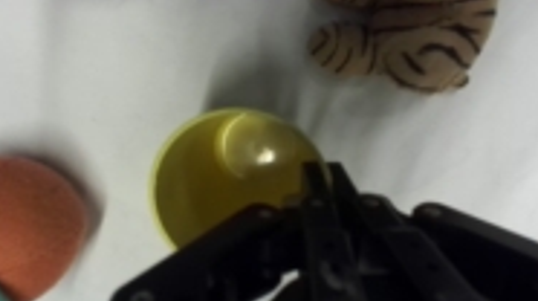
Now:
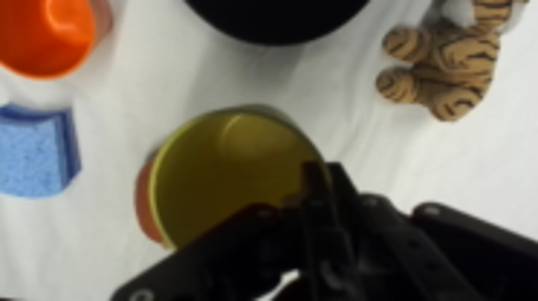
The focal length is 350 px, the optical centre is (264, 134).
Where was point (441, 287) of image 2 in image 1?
on the gripper
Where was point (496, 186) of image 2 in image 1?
[524, 211]
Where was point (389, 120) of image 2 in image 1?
[337, 106]
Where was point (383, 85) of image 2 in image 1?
[315, 45]
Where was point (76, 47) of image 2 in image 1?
out of view
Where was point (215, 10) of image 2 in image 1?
out of view
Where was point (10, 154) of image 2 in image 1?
out of view
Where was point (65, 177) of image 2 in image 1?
out of view
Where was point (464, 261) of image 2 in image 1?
on the gripper
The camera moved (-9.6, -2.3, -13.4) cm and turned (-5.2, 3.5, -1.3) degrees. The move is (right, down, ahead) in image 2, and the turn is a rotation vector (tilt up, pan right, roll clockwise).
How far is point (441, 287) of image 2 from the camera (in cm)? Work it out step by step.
Same point in image 1: it moves with the camera, so can't triangulate
Estimated depth ≈ 7.4 cm
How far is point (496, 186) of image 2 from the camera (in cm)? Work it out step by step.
Same point in image 1: (524, 211)
Lens distortion: small
Corrected for the turn = (524, 211) rotated by (5.2, -3.5, 1.3) degrees = (487, 181)
Parallax in x = 487 − 496 = -9 px, too small to triangulate
Estimated depth ≈ 40.9 cm
